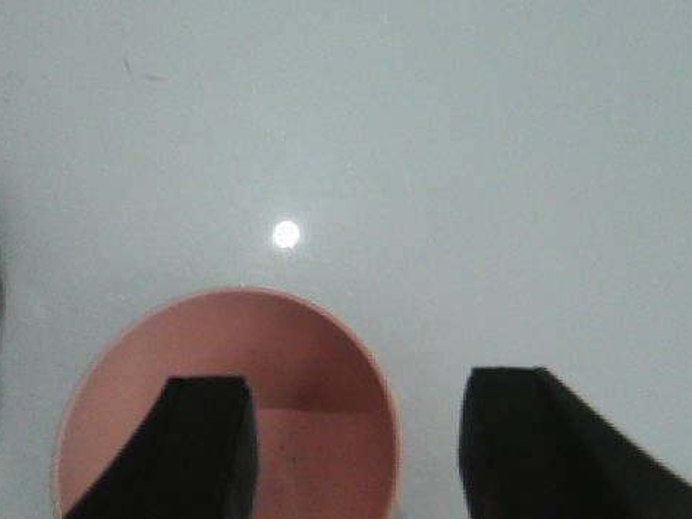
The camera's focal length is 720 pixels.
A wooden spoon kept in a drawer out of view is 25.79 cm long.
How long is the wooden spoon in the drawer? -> 25.79 cm
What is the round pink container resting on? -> The pink container is on a pale, smooth surface.
So how far away from us is the pink bowl at 301,392 in this picture? -> 33.7 centimeters.
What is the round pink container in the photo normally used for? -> holding food or drink
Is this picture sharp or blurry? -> blurry
depth from camera for the spot at pixel 480,97 -> 43.3 centimeters.
Find the depth of the spot at pixel 411,5. -> 47.0 centimeters.
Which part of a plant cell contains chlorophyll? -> the chloroplast
